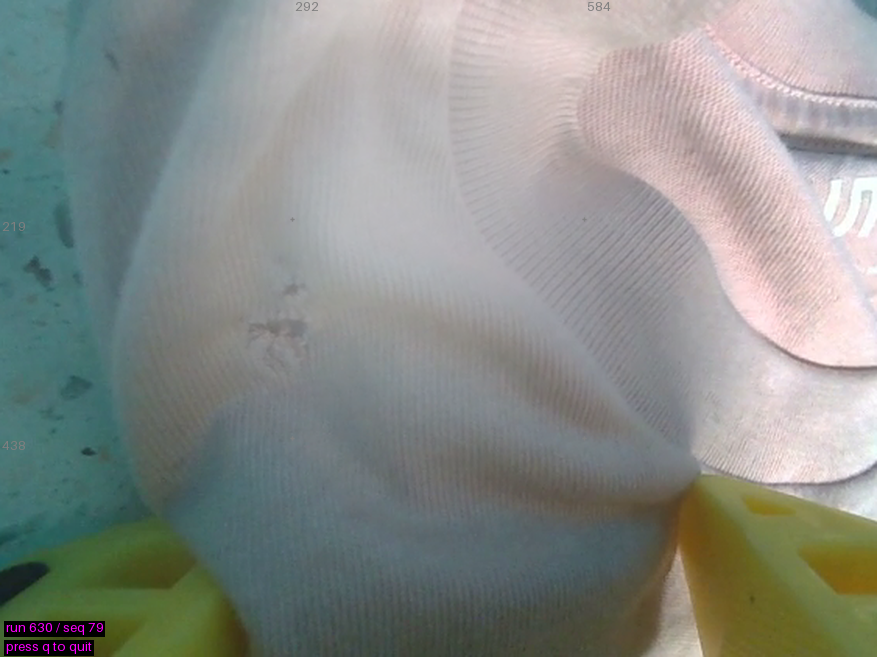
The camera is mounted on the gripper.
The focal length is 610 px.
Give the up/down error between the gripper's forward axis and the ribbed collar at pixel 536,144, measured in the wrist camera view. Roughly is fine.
0.05 metres up
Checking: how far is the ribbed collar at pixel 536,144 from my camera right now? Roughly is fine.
Roughly 0.09 metres
